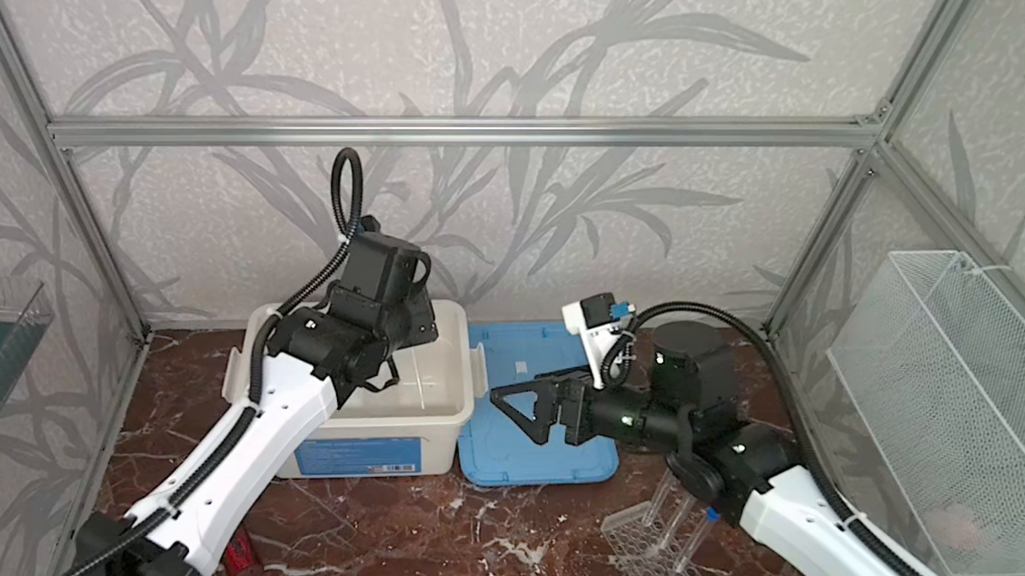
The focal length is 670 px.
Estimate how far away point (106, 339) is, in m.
1.199
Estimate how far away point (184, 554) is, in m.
0.458
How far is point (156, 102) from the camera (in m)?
0.952
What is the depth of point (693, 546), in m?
0.870
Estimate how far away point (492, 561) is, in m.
0.947
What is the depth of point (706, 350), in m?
0.567
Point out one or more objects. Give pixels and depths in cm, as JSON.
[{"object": "clear acrylic test tube rack", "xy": [660, 543], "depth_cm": 93.8}, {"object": "pink object in basket", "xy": [956, 526], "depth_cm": 73.9}, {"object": "white wire mesh basket", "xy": [1015, 471], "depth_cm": 62.8}]
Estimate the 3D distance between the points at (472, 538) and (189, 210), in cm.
68.7
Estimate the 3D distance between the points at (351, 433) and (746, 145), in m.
0.741
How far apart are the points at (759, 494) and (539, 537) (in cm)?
47.0
